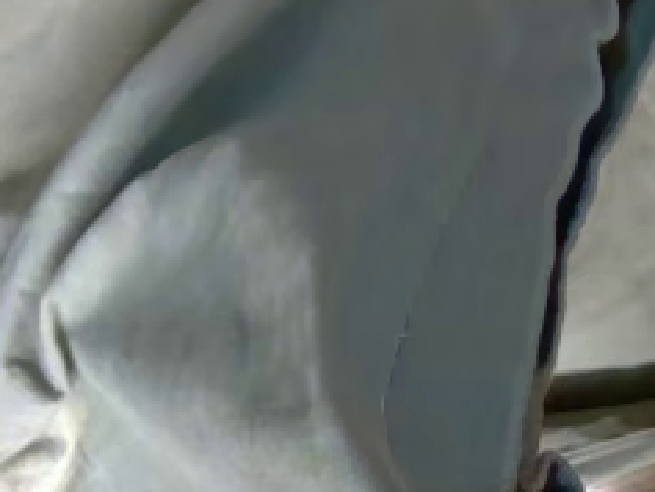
What's the camera depth reading for the shorts located at (169, 280) in cm? No need to be exact. Write numbers in words. thirty-five centimetres
Depth to the spot at (42, 476), please. Measure in cm. No need to be exact. Write numbers in words. thirty-nine centimetres
I want the depth gap: how far behind the spot at (614, 169) is the spot at (286, 468) in cm? No need to be exact. Write numbers in words. five centimetres
Camera distance of the spot at (228, 404) in cm? No need to be exact. Write numbers in words. thirty-five centimetres
What's the camera depth reading for the spot at (120, 380) in cm? No need to be exact. Write numbers in words. thirty-six centimetres
